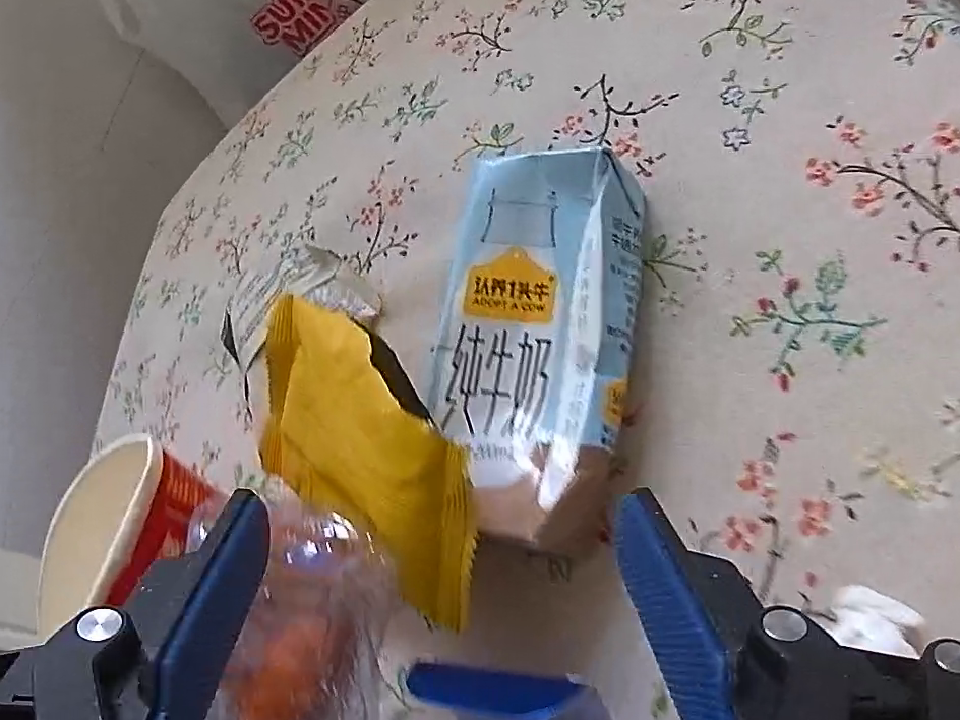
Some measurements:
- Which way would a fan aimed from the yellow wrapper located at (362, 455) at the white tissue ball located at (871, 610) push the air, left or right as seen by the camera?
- right
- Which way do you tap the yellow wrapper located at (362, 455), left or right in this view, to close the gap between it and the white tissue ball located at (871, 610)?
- right
